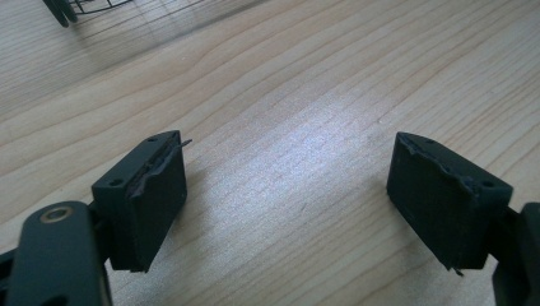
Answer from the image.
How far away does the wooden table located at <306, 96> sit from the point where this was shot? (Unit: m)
Approx. 0.12 m
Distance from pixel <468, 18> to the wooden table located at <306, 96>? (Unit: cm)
Approx. 10 cm
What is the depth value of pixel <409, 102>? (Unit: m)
Approx. 0.12 m
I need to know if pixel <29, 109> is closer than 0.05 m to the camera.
No
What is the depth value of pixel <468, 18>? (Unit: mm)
Approx. 144 mm
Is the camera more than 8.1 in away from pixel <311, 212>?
No
